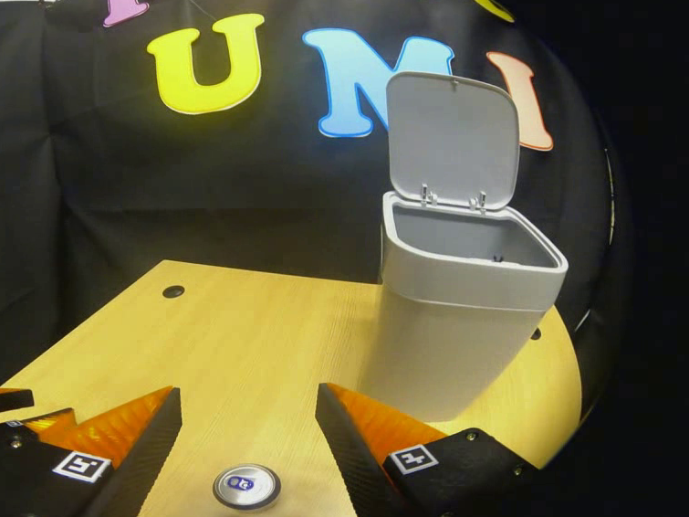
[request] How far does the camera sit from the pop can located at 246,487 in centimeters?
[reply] 20.7
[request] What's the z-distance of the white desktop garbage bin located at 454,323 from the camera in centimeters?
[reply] 23.5
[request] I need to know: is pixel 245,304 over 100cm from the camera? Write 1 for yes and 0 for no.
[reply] 0
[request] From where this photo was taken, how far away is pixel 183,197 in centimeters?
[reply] 57.5
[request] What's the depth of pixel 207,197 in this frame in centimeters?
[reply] 58.1
